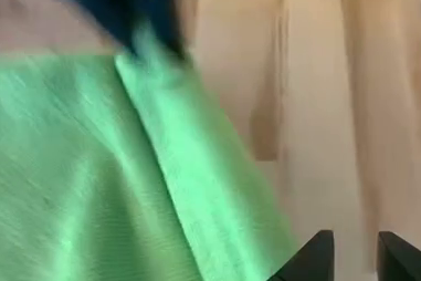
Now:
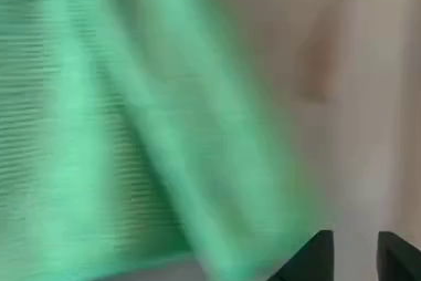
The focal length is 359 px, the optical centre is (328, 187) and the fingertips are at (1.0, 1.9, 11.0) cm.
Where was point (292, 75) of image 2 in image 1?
[244, 143]
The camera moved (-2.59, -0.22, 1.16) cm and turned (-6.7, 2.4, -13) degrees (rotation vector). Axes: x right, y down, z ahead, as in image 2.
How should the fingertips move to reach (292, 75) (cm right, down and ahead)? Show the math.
In image 1: (244, 143)
Lens distortion: small
With the camera's turn undone = (244, 143) rotated by (6.7, -2.4, 13) degrees = (243, 79)
Shift in x = 243 - 292 = -49 px
Pixels from centre = 243 - 328 = -85 px
Depth = (focal length · move right - pixels from centre · move ahead) / shift = (359 · (-2.59) - (-85) · 1.16) / (-49) = (-929.81 - (-98.6)) / (-49) = -831.21 / (-49) = 17.0 cm
Right of the camera = (x - centre x) · depth / focal length = (292 - 328) · 17.0 / 359 = -1.7 cm
Down from the camera = (y - centre y) · depth / focal length = (75 - 187) · 17.0 / 359 = -5.3 cm
Offset = (right, down, depth) - fingertips = (-1.7, -5.3, 17.0) - (1.0, 1.9, 11.0) = (-2.7, -7.2, 6.0) cm
Between the fingers? no
